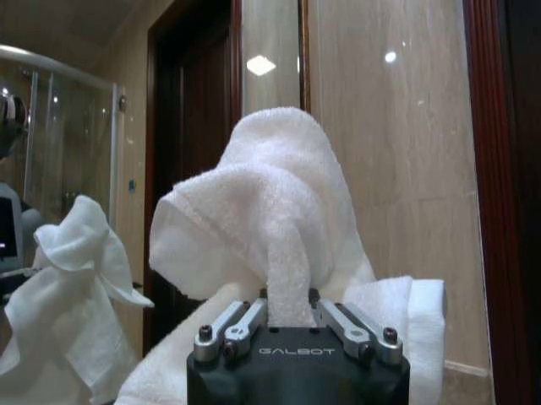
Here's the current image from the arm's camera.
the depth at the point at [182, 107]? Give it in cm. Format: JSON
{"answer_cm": 159.4}
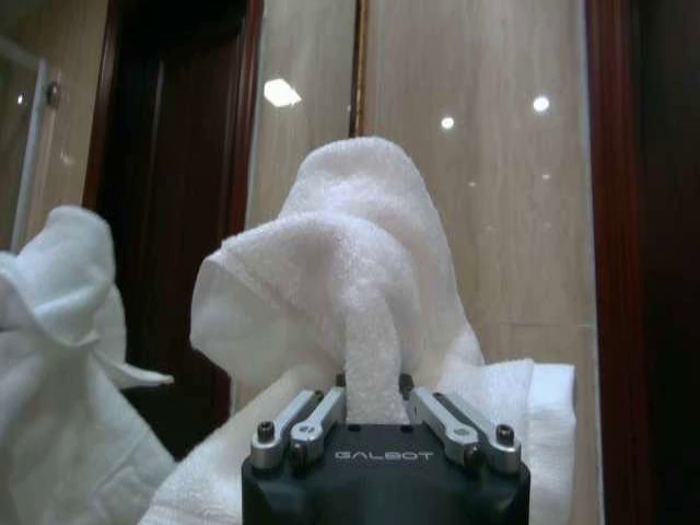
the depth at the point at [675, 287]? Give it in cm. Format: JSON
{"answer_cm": 51.6}
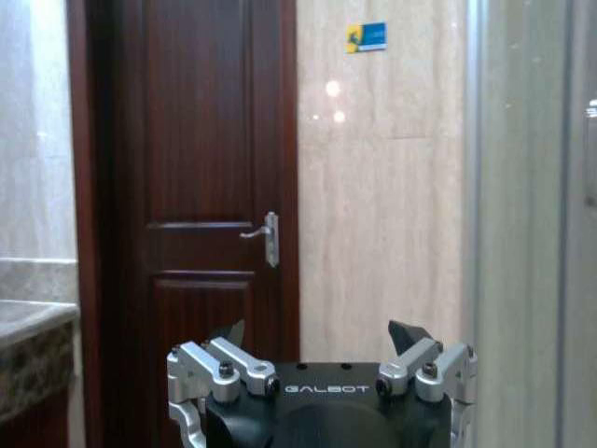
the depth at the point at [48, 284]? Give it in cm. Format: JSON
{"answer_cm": 111.2}
